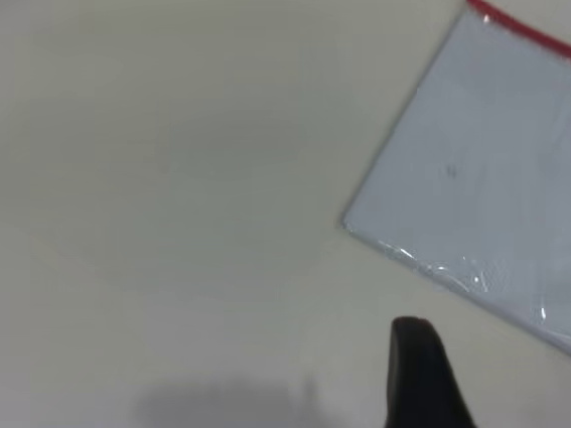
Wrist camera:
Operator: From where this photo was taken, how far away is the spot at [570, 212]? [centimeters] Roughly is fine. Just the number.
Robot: 47
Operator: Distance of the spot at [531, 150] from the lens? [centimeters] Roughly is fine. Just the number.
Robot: 48
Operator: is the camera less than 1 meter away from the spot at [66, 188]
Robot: Yep
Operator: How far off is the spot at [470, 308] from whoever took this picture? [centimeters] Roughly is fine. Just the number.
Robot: 44
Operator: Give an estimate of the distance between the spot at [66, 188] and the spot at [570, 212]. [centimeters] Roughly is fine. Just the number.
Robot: 38
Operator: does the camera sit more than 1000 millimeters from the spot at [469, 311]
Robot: Nope
